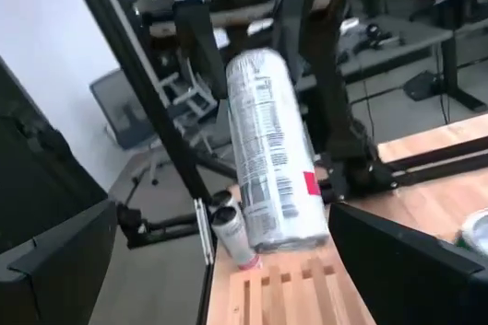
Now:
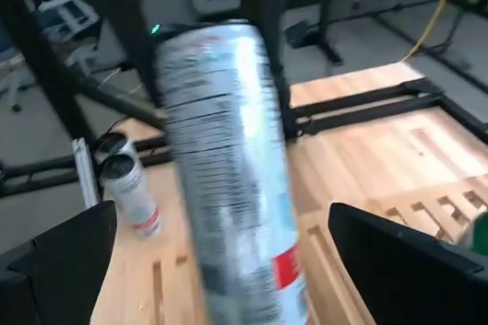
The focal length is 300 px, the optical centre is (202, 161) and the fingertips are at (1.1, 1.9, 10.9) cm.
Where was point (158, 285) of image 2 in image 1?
[247, 298]
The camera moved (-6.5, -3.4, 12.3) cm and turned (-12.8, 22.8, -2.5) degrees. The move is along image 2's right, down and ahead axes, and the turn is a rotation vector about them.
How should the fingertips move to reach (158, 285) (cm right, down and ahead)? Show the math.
Same point in image 1: (247, 298)
Lens distortion: small
With the camera's turn undone = (247, 298) rotated by (12.8, -22.8, 2.5) degrees = (122, 224)
Disparity in y = 224 - 285 = -61 px
Pixels from centre = 224 - 161 = 63 px
Depth = (focal length × move down - pixels from centre × move ahead) / disparity = (300 × (-3.4) - 63 × 12.3) / (-61) = (-1020 - 774.9) / (-61) = -1794.9 / (-61) = 29.4 cm
Right of the camera = (x - centre x) × depth / focal length = (158 - 202) × 29.4 / 300 = -4.3 cm
Down from the camera = (y - centre y) × depth / focal length = (285 - 161) × 29.4 / 300 = 12.2 cm
From the fingertips = (right, down, depth) - fingertips = (-4.3, 12.2, 29.4) - (1.1, 1.9, 10.9) = (-5.4, 10.3, 18.5) cm
Would closing now pinch that exact spot? no
